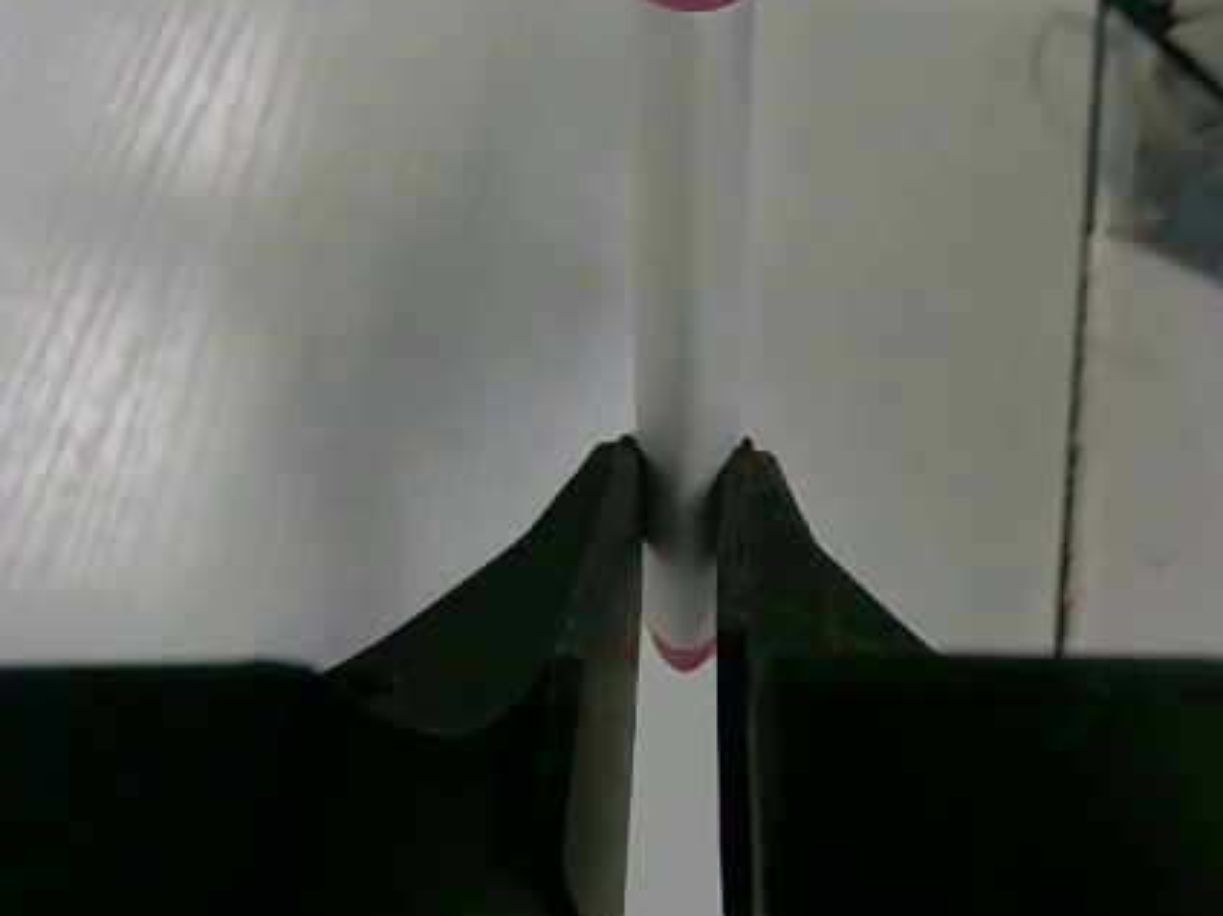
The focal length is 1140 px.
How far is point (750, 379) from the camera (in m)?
0.354
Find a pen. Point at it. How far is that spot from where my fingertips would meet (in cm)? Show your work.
Where the fingertips would meet: pixel (676, 477), depth ≈ 14.9 cm
Pen: pixel (692, 218), depth ≈ 12.0 cm
Ahead = object depth - fingertip depth = 12.0 - 14.9 = -2.9 cm
Right of the fingertips ≈ 0.3 cm
Down from the fingertips ≈ -3.1 cm
Total distance = √(ahead² + right² + down²) = √((-2.9)² + 0.3² + (-3.1)²) = 4.3 cm
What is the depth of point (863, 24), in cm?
41.1
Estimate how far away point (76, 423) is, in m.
0.259
